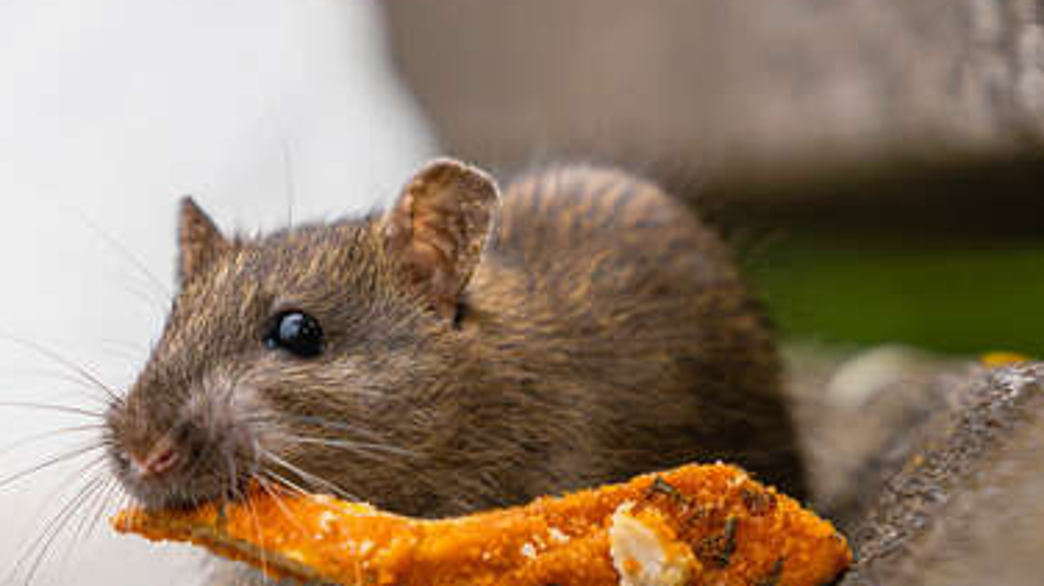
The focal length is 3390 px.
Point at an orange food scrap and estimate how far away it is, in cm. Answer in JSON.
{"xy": [542, 554], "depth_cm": 36.2}
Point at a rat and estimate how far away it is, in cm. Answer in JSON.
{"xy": [415, 426], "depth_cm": 38.8}
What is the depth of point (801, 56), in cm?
51.1
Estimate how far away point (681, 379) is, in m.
0.404
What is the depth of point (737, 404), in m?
0.409
